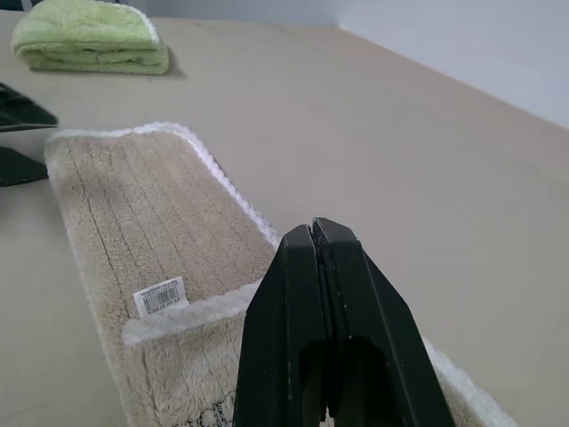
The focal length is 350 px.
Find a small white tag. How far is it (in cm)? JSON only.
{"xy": [160, 296], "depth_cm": 17.7}
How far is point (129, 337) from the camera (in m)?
0.158
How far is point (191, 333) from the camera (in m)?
0.161
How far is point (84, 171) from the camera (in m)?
0.252
